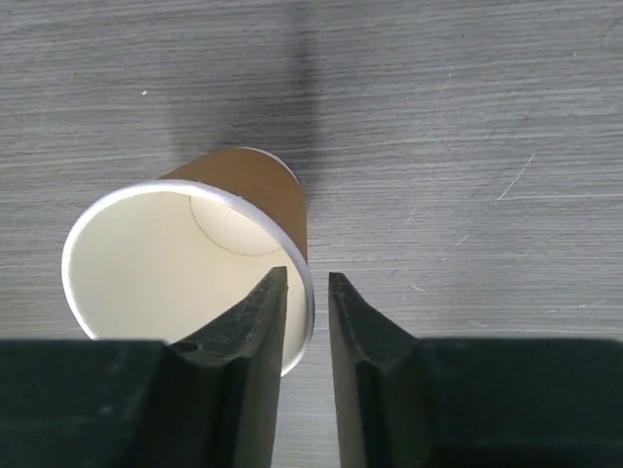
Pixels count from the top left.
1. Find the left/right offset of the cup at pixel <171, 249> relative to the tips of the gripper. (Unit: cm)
6.6 centimetres left.
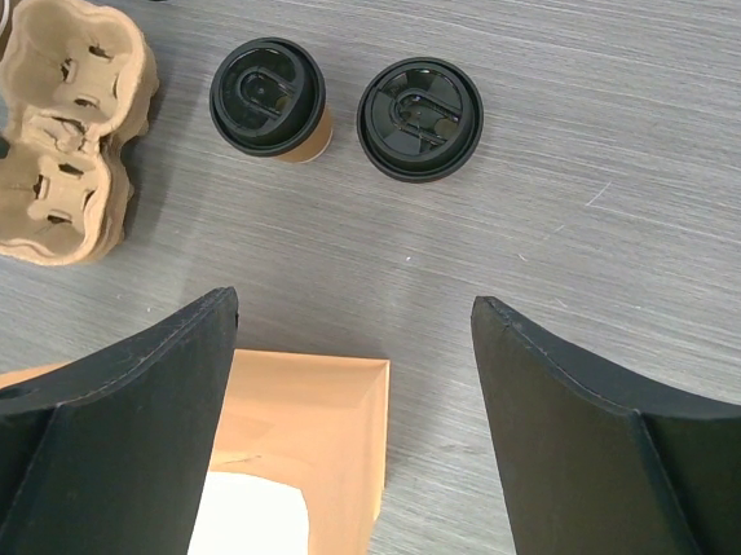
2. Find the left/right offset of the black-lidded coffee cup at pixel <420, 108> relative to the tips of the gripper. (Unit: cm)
4.3 centimetres right.
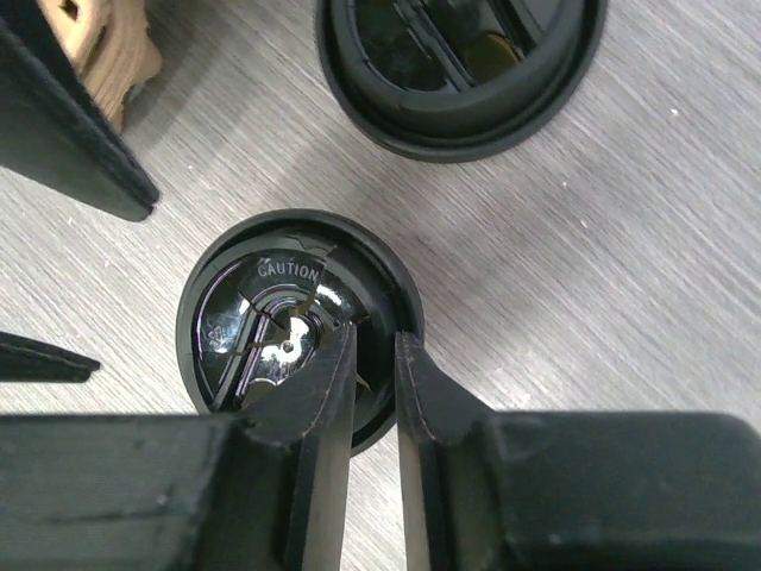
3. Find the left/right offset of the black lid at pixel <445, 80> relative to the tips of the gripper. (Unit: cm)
2.1 centimetres right.
